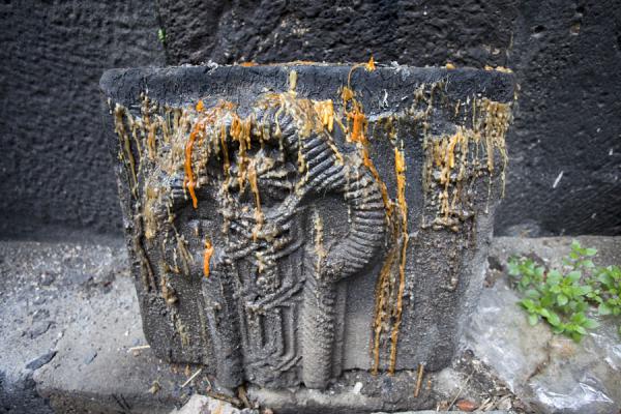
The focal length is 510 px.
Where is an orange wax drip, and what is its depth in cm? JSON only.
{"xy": [187, 165], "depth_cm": 42.8}
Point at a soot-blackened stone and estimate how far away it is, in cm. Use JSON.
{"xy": [308, 211], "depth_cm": 44.6}
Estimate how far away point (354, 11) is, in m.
0.583
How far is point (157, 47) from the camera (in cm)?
64.4
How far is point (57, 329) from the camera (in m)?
0.637
